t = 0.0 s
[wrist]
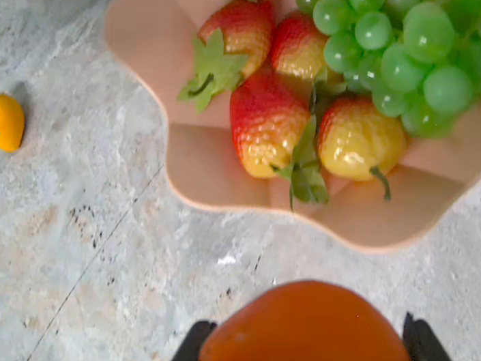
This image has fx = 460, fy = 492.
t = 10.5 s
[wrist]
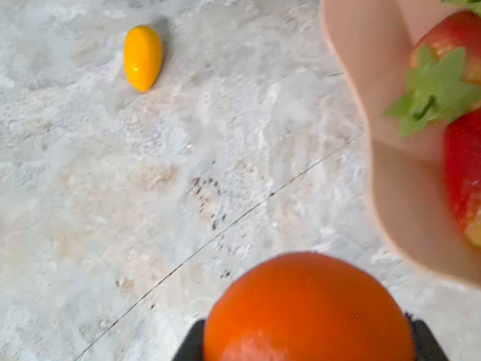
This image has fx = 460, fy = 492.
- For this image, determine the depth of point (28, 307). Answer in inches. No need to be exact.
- ~13 in
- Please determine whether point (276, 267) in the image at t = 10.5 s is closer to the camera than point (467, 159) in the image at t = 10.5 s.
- yes
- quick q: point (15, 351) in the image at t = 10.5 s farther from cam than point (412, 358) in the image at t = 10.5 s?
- yes
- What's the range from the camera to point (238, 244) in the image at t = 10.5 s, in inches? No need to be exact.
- ~11 in
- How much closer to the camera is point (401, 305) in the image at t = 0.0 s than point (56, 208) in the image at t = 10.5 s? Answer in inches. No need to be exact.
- 3 in
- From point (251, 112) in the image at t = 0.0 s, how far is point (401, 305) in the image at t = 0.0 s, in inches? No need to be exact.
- ~5 in
